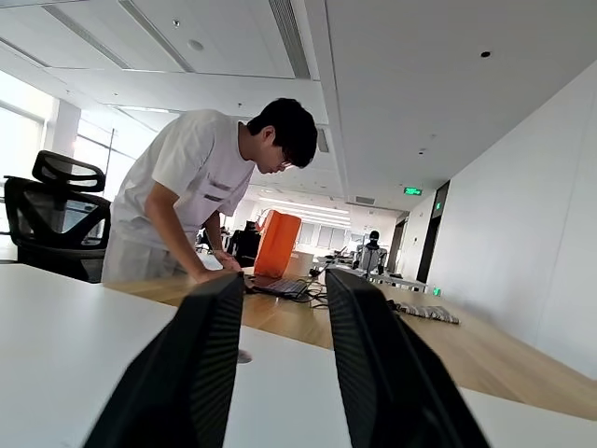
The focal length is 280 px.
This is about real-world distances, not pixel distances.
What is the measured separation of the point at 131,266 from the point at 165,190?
278 millimetres

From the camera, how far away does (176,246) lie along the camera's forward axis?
82.0cm

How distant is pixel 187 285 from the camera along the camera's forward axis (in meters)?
0.788

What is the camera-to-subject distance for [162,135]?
86.8 cm

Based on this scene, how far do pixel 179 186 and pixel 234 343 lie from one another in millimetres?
833

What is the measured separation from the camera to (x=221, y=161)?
0.891m

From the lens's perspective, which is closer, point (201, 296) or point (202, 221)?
point (201, 296)

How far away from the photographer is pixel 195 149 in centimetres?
83.3

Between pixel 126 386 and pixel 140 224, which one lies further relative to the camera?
pixel 140 224

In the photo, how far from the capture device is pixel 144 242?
89.3 cm

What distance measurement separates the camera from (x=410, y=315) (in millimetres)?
1034

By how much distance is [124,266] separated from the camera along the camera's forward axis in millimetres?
893

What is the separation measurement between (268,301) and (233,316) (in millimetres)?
704

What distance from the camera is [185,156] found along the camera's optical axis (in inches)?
32.44

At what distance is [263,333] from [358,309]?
469mm

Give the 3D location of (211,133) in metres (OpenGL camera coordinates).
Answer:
(-0.254, 0.329, -0.849)

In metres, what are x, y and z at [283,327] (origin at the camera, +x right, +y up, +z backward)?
(-0.026, -0.170, -0.579)

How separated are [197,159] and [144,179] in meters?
0.187

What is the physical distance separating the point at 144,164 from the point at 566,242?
1.943 m

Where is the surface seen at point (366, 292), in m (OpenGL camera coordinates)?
(0.018, -0.012, -0.072)
